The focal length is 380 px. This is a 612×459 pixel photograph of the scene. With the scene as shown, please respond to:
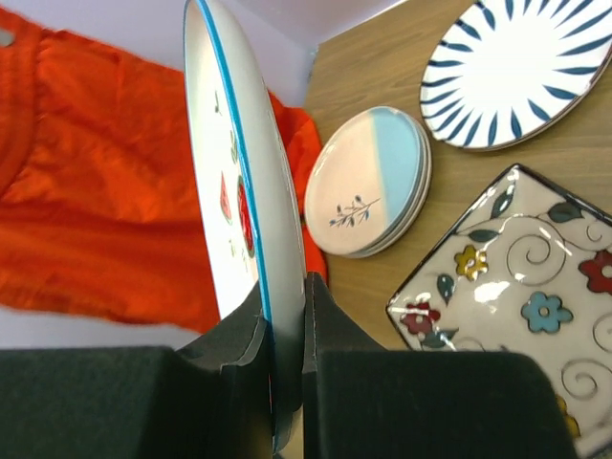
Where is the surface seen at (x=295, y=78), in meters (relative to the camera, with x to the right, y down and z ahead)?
(-0.028, -0.316, 0.774)

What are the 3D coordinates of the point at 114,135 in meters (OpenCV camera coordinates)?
(-0.233, -0.115, 0.447)

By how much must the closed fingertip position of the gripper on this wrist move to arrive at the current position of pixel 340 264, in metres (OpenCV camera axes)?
(0.052, 0.027, 0.387)

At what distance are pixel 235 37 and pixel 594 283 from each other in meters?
0.32

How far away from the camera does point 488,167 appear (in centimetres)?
39.6

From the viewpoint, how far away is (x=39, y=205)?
386 mm

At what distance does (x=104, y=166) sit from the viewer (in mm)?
430

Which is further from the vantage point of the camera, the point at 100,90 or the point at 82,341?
the point at 82,341

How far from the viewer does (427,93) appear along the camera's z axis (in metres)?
0.46

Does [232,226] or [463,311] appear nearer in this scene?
[232,226]

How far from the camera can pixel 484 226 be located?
0.37 meters

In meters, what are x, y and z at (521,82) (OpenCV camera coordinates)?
(0.215, -0.150, 0.374)

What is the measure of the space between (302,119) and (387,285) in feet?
1.25

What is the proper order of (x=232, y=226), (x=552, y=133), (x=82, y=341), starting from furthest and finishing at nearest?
(x=82, y=341) > (x=552, y=133) > (x=232, y=226)

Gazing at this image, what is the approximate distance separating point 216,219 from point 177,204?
210mm

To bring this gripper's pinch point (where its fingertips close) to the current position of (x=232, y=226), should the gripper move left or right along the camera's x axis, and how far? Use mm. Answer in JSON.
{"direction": "left", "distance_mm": 44}

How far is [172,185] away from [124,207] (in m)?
0.06

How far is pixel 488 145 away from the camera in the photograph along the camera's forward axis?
0.38 metres

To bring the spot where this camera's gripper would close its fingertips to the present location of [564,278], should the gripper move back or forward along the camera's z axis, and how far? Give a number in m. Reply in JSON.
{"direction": "forward", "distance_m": 0.160}

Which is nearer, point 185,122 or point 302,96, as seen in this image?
point 185,122

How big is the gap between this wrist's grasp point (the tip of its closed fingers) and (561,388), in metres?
0.27

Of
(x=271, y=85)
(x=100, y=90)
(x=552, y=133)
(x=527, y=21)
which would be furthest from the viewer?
(x=271, y=85)

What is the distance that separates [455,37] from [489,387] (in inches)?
20.34

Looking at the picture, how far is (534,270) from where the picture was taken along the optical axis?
32.9 cm

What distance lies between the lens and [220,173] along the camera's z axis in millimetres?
251

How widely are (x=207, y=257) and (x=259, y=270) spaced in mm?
409

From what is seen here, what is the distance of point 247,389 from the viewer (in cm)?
6.6
